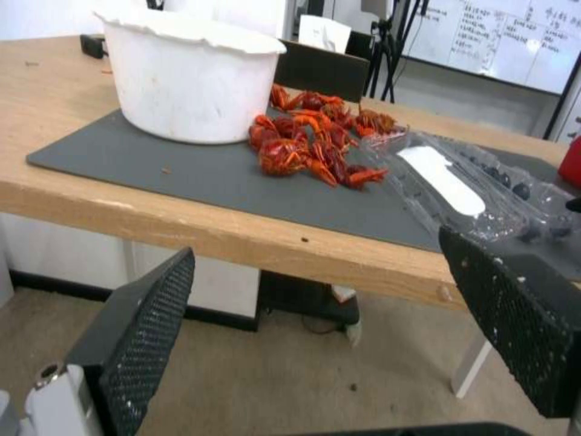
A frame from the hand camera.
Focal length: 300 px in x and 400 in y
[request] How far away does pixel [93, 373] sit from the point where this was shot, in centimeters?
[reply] 6.6 cm
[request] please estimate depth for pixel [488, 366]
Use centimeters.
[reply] 126.4 cm
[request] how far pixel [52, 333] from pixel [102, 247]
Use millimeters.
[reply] 281 mm
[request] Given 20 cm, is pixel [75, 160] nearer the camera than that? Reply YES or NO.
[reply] NO
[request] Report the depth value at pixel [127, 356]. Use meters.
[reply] 0.073 m
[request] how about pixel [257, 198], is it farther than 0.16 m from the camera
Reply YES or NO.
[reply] YES
